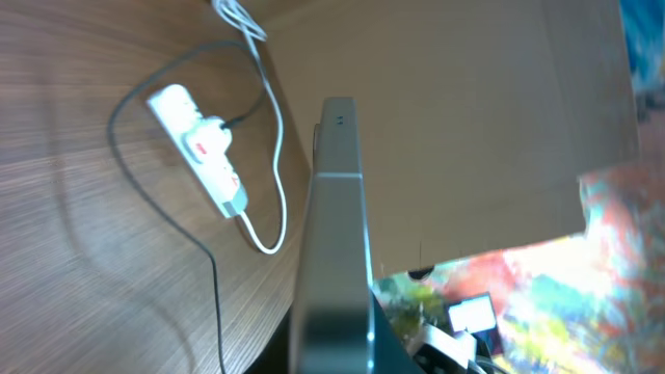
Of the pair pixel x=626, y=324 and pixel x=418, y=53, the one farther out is pixel x=626, y=324.
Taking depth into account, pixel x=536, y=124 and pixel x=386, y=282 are 209.7 cm apart.
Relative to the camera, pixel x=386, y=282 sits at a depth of 269.6 cm.
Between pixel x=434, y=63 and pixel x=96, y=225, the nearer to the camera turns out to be pixel x=96, y=225.
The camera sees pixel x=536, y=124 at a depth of 80.6 cm.
